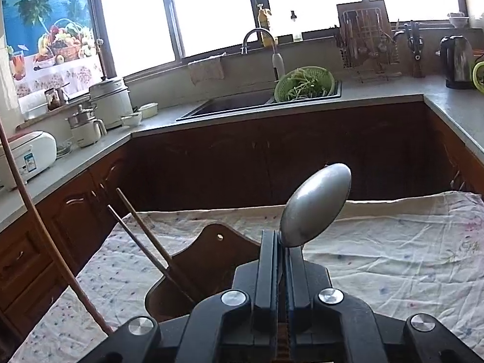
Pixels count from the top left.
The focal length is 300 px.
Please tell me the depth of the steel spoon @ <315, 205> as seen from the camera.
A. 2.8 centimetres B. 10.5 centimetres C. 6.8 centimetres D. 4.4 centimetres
B. 10.5 centimetres
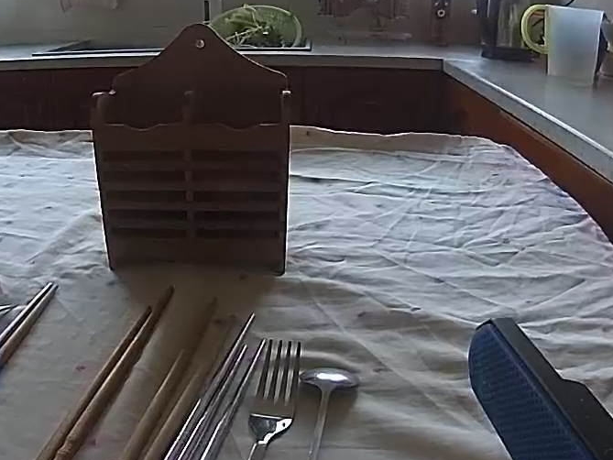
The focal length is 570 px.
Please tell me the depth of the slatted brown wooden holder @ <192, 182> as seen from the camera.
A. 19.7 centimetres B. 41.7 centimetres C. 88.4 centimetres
B. 41.7 centimetres
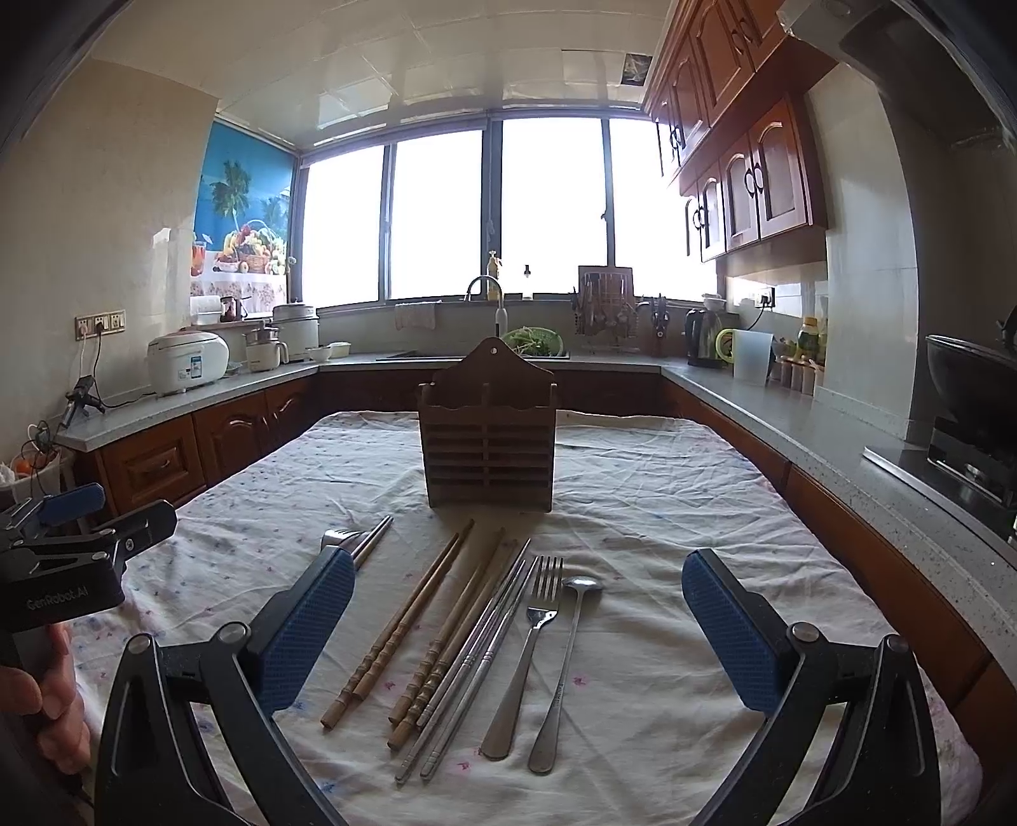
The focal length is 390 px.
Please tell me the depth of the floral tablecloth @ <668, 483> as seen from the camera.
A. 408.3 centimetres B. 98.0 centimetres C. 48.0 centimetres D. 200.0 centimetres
C. 48.0 centimetres
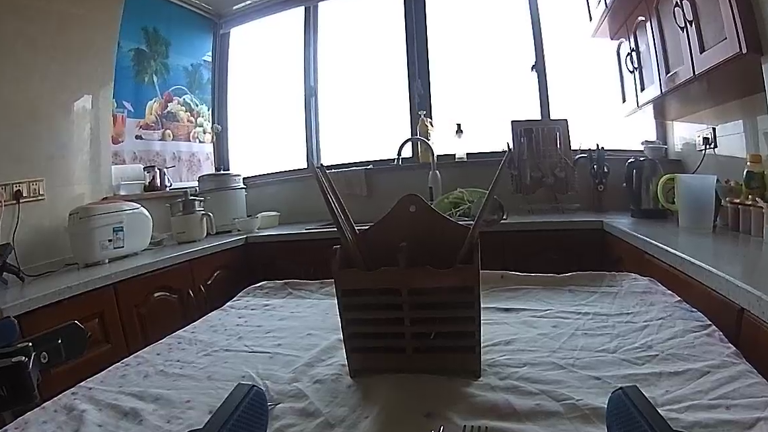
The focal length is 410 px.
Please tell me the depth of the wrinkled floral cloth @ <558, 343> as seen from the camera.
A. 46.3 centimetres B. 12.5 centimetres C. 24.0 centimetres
A. 46.3 centimetres
